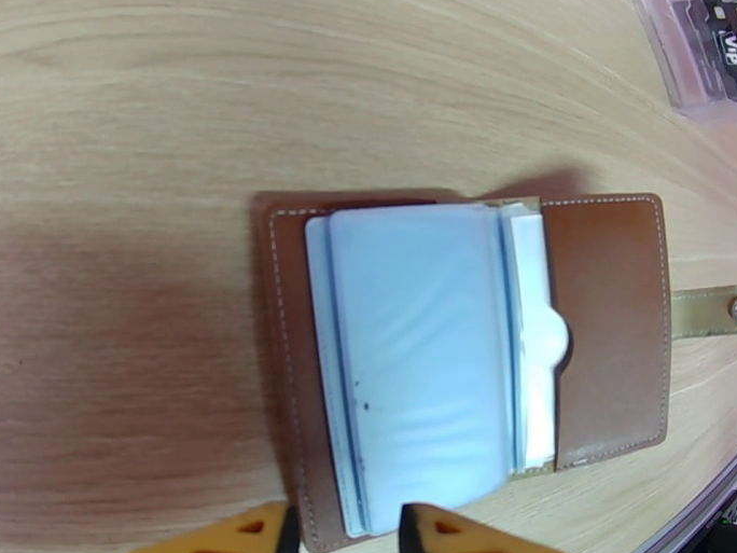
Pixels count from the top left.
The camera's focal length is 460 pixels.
The wallet at column 613, row 304 is to the right of the end effector, true? Reply YES or NO. YES
Please report the up or down distance, in the wrist camera image, between the gripper's pointing line and the wallet at column 613, row 304. Just 1.5 cm up.
depth from camera for the wallet at column 613, row 304 Its depth is about 14.5 cm.
